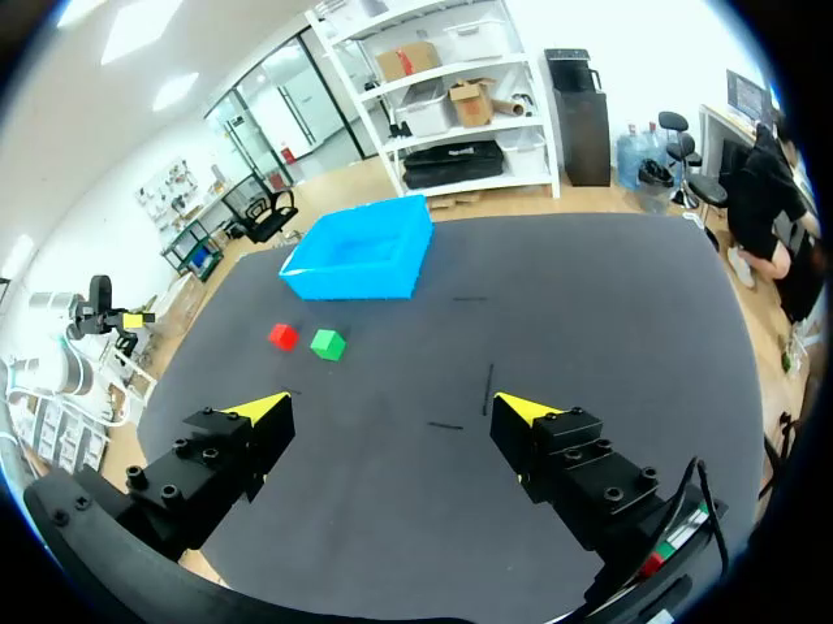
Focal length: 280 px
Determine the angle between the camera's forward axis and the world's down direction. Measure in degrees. 43
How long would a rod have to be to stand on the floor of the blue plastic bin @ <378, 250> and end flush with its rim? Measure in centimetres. 7.0
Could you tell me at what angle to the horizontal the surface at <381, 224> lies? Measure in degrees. 85
